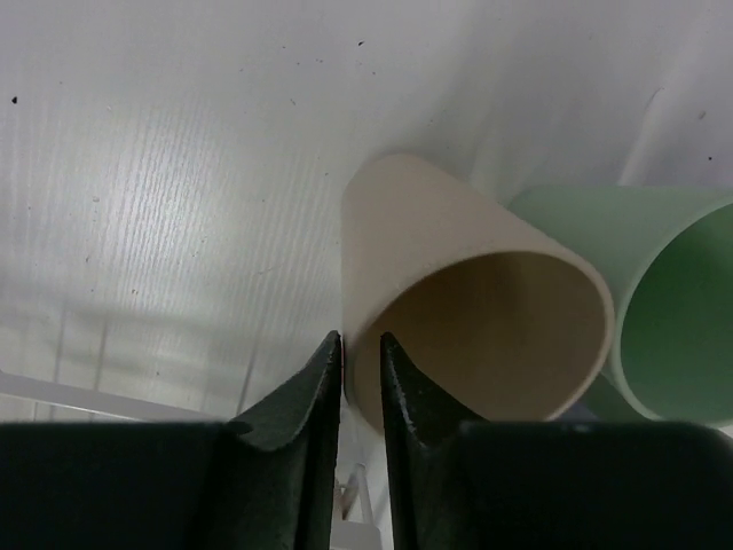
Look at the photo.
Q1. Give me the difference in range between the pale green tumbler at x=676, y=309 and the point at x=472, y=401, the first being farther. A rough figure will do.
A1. 2 in

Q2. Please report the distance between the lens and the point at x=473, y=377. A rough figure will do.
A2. 7 in

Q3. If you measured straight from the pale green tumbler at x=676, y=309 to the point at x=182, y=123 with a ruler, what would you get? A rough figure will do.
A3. 10 in

